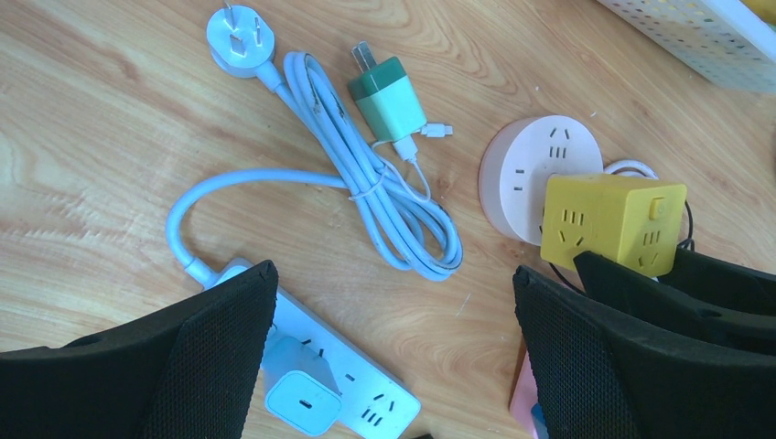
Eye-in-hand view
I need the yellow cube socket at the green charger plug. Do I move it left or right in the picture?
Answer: left
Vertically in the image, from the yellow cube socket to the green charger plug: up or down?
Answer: up
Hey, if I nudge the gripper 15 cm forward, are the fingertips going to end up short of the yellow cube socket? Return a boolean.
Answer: false
